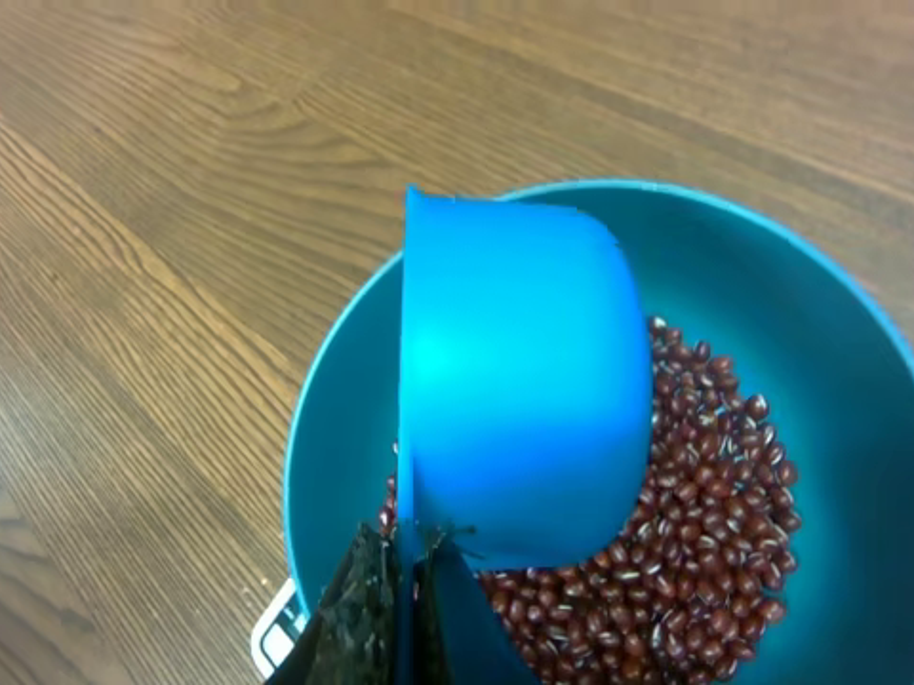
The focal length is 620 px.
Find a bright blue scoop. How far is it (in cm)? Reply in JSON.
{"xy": [524, 339], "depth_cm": 10.6}
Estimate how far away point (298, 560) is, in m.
0.177
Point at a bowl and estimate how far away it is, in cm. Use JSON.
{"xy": [735, 278], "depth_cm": 18.5}
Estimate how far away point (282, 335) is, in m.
0.328
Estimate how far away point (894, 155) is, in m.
0.258
